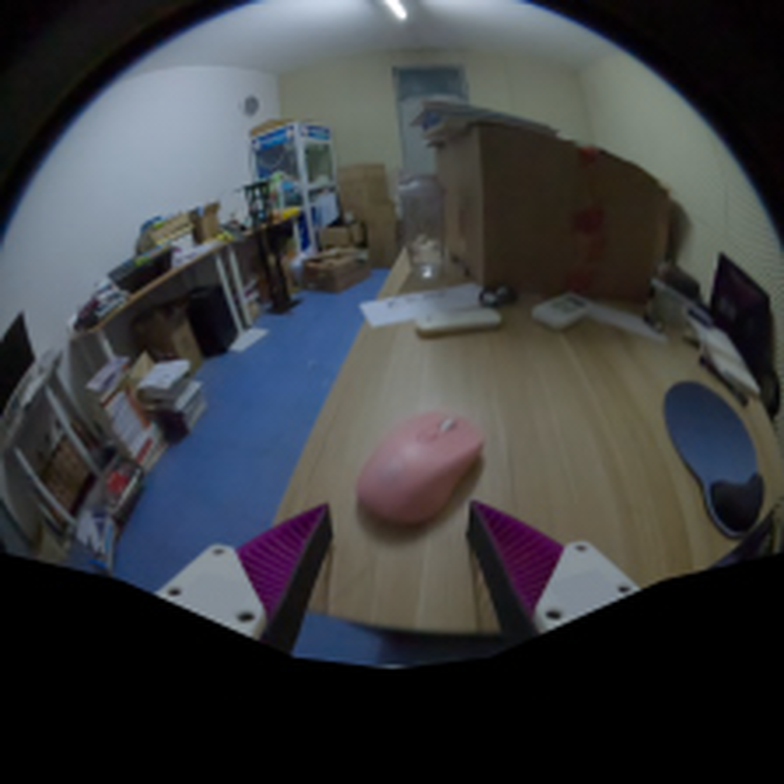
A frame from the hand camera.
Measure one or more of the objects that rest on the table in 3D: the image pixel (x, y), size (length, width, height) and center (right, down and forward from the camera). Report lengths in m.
1. pink computer mouse: [418, 463], [0.099, 0.058, 0.034], [0.023, 0.054, 0.219] m

